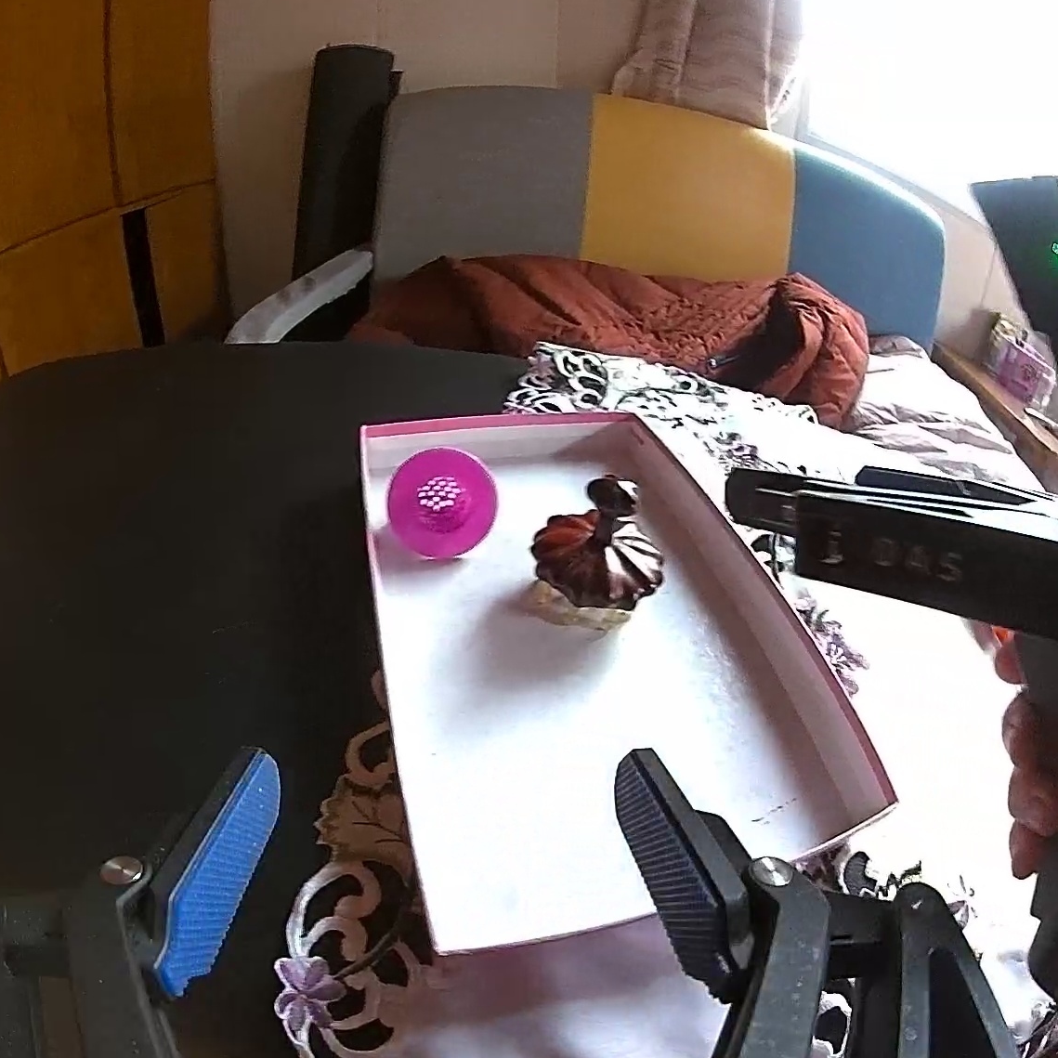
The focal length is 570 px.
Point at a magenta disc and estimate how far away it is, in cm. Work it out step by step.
Location: (439, 498)
Endpoints: (386, 502), (496, 502)
Apparent size = 496 − 386 = 110 px
True size ≈ 5.6 cm
Depth = focal length × true size / apparent size = 570 × 5.6 / 110 = 29.0 cm
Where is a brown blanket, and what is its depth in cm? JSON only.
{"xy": [780, 338], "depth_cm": 62.6}
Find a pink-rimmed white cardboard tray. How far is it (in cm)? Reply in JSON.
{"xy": [516, 715], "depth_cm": 23.3}
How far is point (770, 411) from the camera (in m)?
0.474
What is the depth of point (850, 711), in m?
0.197
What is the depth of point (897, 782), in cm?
20.0
